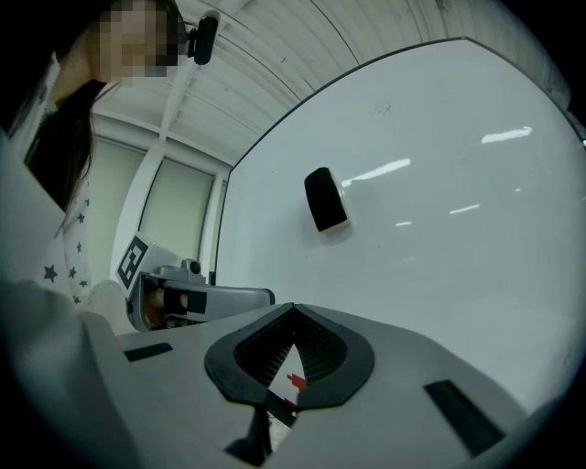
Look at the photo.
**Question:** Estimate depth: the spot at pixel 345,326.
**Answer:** The distance from the camera to the spot at pixel 345,326 is 6.7 centimeters.

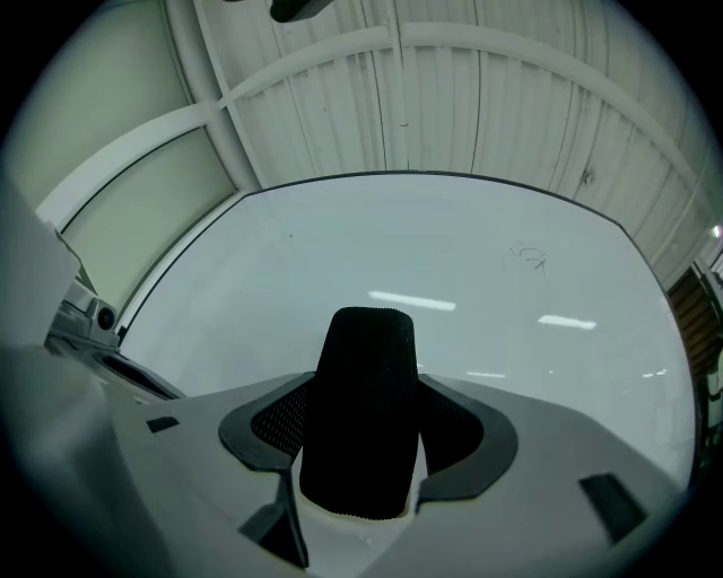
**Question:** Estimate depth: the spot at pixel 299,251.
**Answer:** The distance from the camera to the spot at pixel 299,251 is 21.3 centimeters.

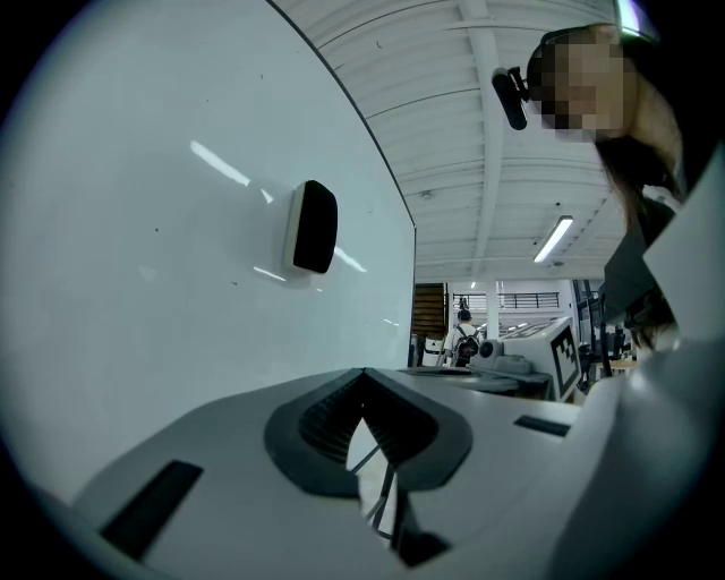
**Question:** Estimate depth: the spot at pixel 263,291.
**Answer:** The distance from the camera to the spot at pixel 263,291 is 17.2 centimeters.

